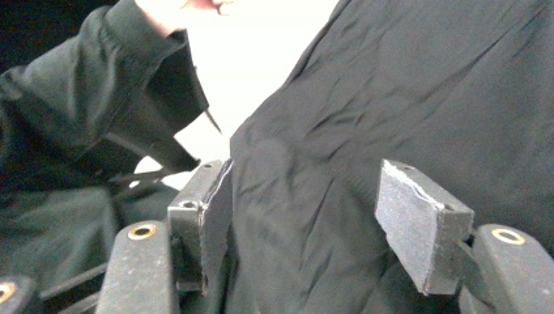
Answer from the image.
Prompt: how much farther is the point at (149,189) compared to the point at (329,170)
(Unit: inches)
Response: 8.4

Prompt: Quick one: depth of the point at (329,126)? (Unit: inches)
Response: 8.0

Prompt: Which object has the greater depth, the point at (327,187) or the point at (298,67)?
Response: point at (298,67)

